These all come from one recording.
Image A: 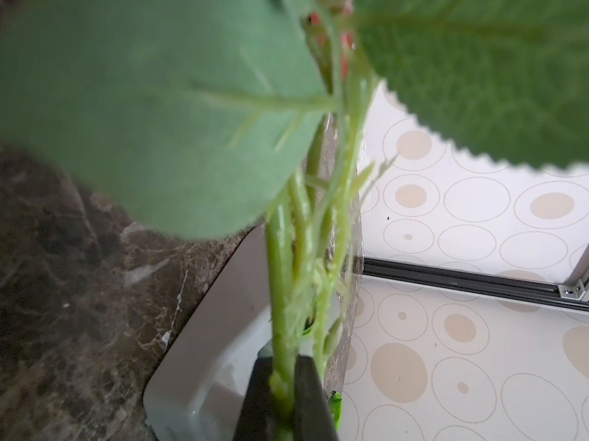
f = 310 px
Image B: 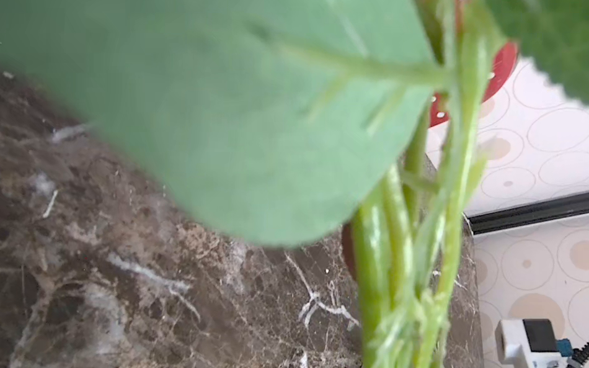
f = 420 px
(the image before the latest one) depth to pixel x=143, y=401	0.127 m
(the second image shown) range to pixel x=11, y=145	0.202 m
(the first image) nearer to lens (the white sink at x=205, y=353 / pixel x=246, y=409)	pixel x=246, y=409
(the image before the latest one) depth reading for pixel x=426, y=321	0.694 m
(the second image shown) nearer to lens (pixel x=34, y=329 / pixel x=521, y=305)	pixel x=34, y=329
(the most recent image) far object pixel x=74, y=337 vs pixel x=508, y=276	pixel x=508, y=276
